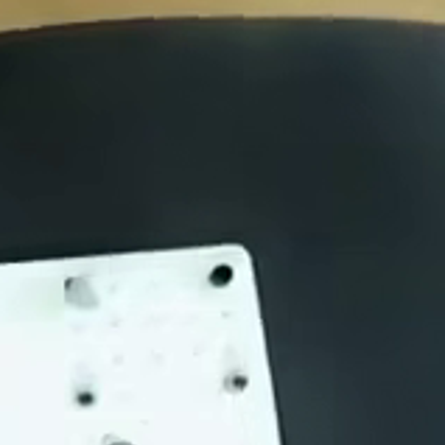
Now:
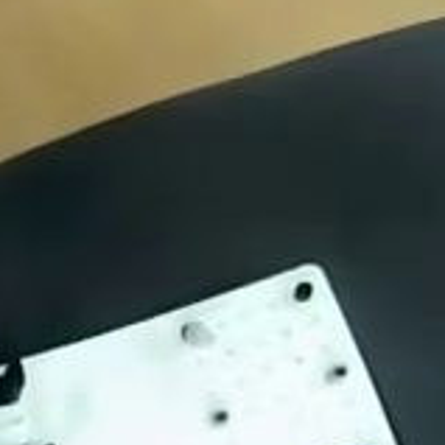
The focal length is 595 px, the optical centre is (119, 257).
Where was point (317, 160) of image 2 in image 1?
[280, 134]
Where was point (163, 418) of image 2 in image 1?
[20, 381]
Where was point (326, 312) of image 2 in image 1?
[241, 307]
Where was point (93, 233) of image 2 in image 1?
[2, 148]
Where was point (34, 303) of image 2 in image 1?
out of view
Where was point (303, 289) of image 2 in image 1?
[221, 273]
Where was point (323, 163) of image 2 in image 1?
[286, 139]
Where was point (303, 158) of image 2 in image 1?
[265, 127]
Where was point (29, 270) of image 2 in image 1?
out of view
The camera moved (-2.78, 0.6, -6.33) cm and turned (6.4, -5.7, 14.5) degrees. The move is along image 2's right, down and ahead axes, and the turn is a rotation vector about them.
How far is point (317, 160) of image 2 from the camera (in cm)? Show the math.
Same point in image 1: (280, 134)
Lens distortion: too large to triangulate
Depth ≈ 43.7 cm
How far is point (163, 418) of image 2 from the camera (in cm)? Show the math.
Same point in image 1: (20, 381)
Lens distortion: too large to triangulate
Depth ≈ 36.4 cm
